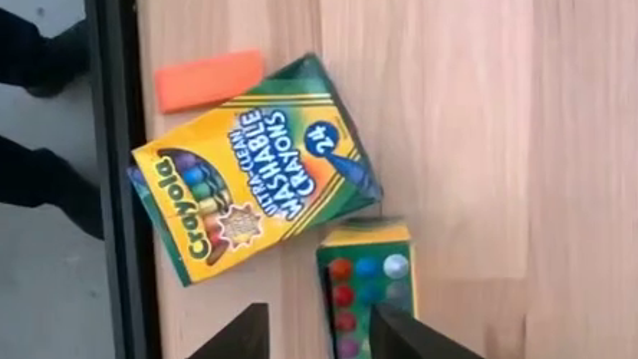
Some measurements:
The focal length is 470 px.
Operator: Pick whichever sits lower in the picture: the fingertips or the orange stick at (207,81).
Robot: the fingertips
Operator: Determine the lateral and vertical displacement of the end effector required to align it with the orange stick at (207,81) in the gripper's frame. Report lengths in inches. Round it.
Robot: left by 2 inches; up by 2 inches
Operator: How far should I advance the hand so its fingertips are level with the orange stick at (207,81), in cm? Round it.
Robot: ~15 centimetres
